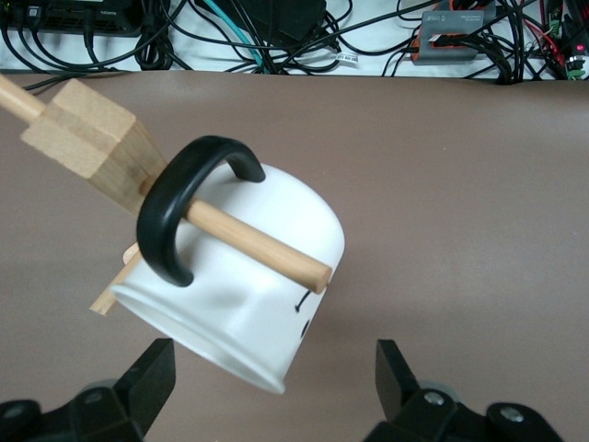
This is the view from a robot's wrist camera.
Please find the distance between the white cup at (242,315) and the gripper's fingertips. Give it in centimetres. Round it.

It's 4 centimetres.

